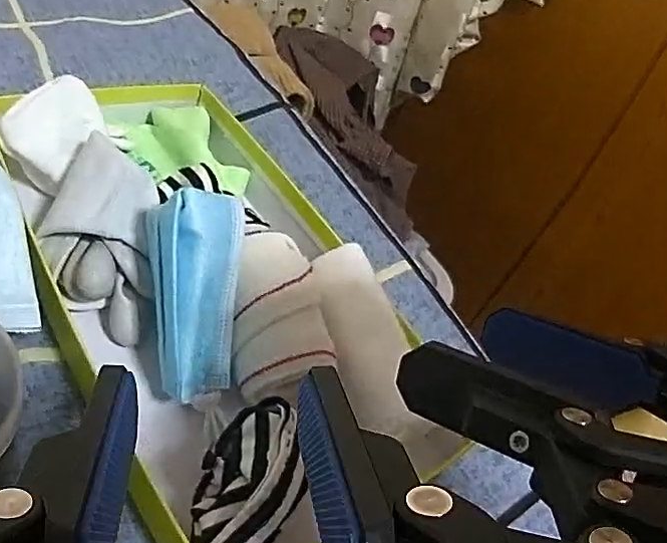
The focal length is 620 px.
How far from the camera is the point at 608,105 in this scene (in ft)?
2.944

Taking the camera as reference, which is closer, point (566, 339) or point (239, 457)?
point (566, 339)

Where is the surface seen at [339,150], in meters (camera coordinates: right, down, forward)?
(0.011, -0.170, 0.859)

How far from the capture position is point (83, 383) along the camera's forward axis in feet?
0.753

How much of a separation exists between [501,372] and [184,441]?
15.1 centimetres

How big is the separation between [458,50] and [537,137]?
0.208 metres

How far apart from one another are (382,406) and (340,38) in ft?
2.804

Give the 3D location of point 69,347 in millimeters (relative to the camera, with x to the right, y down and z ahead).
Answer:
(-105, 32, 231)

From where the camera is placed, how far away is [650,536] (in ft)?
0.278

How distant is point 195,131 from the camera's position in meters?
0.360

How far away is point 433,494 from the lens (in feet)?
0.281

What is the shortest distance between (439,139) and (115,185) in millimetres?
947

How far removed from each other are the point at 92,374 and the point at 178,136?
185 mm

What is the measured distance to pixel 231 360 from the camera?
0.260 metres

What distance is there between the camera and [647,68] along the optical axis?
2.726ft

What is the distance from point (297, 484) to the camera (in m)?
0.215

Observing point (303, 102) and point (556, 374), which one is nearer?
point (556, 374)

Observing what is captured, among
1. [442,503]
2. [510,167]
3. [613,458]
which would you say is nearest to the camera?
[442,503]

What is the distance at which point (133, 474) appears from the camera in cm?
21.0

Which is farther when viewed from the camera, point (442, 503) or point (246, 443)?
point (246, 443)

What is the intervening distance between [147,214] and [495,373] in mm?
181

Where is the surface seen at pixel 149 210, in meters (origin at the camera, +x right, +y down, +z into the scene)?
(-0.082, -0.027, 0.268)

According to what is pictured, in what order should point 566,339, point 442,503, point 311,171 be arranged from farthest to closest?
1. point 311,171
2. point 566,339
3. point 442,503
